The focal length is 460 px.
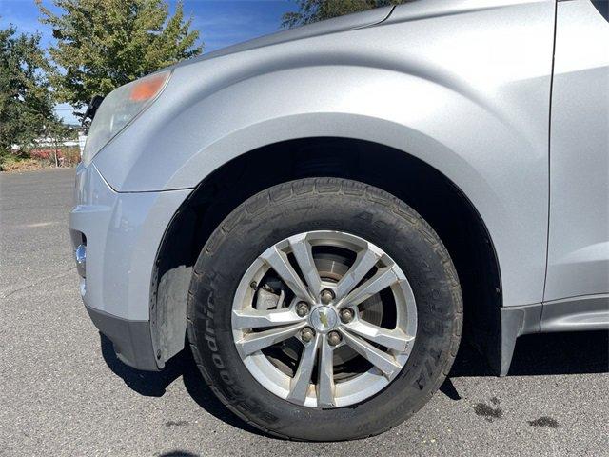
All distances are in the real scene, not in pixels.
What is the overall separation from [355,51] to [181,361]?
1803 mm

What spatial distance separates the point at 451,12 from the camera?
1620mm

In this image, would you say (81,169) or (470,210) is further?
(81,169)

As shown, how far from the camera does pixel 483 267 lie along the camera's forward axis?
5.88 feet

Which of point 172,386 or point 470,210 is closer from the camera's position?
point 470,210

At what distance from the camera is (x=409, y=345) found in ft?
5.58

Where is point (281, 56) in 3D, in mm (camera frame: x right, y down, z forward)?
(-83, -610, 1651)

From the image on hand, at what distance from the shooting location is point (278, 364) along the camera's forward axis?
1863 millimetres

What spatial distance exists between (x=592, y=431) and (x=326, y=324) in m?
1.13

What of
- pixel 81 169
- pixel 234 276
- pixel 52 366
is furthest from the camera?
pixel 52 366

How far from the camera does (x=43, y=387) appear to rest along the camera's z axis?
2260mm

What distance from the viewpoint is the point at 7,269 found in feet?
14.1

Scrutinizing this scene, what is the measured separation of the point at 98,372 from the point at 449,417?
1730 millimetres

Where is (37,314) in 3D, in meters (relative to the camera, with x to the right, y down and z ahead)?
(-1.83, 0.59, 3.19)

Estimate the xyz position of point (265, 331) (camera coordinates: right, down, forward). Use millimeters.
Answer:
(-145, 388, 1747)

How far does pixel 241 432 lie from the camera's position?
1894 millimetres

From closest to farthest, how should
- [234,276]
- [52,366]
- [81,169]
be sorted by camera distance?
1. [234,276]
2. [81,169]
3. [52,366]

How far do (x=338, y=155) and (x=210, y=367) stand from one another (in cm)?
97

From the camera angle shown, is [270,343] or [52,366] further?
[52,366]

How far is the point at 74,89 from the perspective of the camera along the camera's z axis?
61.2ft

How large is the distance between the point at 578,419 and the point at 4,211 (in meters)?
8.70

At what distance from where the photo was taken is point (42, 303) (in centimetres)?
340

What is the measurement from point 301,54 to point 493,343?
1.28m
